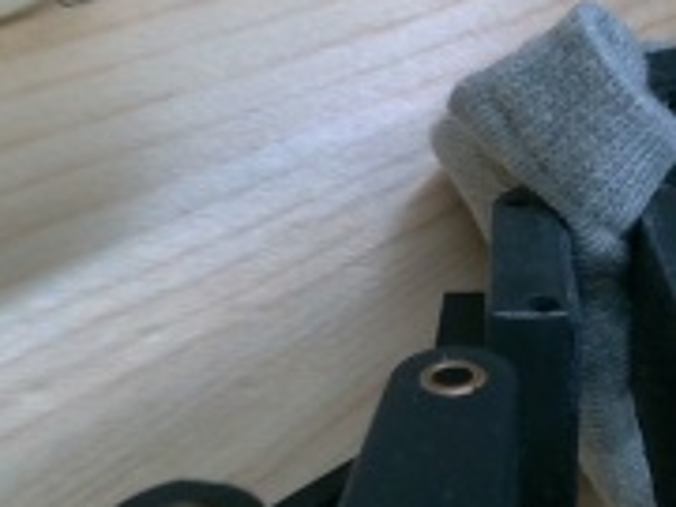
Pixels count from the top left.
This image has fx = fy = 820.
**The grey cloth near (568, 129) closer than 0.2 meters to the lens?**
yes

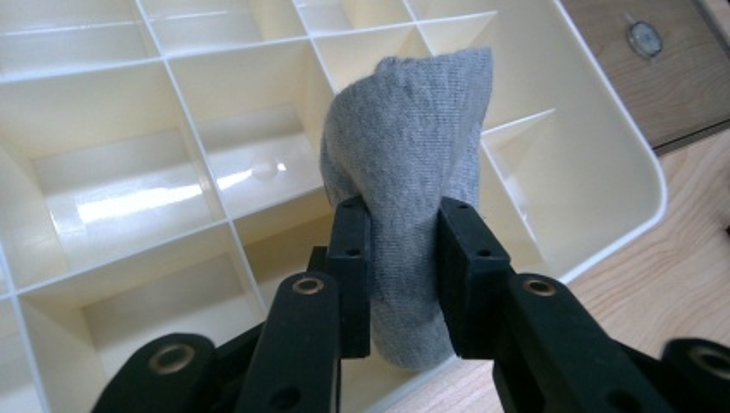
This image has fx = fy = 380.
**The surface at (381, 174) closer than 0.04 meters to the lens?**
no

